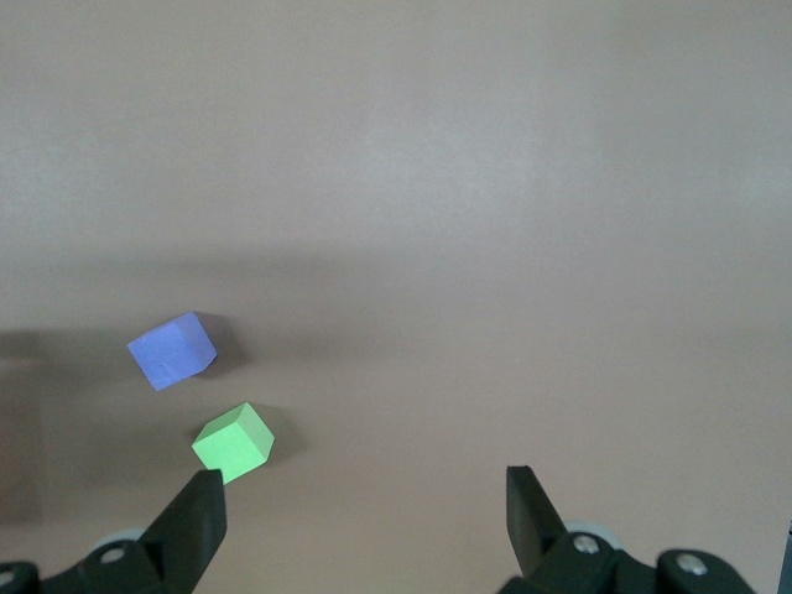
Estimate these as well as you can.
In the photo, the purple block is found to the left of the gripper.
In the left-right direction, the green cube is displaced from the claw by 6.7 inches to the left.
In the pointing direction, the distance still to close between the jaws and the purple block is 13.6 inches.
